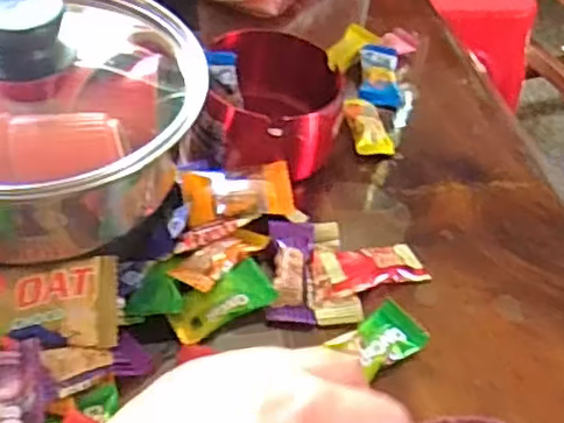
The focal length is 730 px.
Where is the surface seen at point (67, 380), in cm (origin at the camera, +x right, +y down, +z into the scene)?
(-8.9, 7.0, 30.0)

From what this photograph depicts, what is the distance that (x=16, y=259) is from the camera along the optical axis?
1.047 feet

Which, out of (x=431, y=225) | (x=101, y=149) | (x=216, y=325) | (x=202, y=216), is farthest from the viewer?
(x=431, y=225)

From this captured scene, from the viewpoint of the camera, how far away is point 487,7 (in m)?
1.17

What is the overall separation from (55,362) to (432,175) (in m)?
0.25

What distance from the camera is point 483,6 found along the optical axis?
3.859 feet

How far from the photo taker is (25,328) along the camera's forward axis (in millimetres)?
309

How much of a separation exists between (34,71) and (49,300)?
0.333 feet

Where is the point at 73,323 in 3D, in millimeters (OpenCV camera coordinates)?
(-91, 49, 317)

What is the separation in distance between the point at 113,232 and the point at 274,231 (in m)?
0.09

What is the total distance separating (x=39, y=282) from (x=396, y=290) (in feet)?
0.59

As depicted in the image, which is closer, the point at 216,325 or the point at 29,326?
the point at 29,326

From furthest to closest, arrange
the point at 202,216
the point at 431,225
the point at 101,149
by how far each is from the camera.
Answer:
the point at 431,225 > the point at 202,216 > the point at 101,149

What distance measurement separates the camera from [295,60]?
16.95 inches

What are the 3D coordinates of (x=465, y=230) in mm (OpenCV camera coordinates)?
(103, 10, 420)

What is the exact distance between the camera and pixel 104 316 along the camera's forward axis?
32.3 cm

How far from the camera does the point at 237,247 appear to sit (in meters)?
0.37

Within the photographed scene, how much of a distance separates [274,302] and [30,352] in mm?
118

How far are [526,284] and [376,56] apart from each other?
0.626 ft

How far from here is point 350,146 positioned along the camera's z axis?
45.1 cm

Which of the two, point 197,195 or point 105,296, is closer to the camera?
point 105,296

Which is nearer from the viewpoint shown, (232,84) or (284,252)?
(284,252)

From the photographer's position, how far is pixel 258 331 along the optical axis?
35.4cm
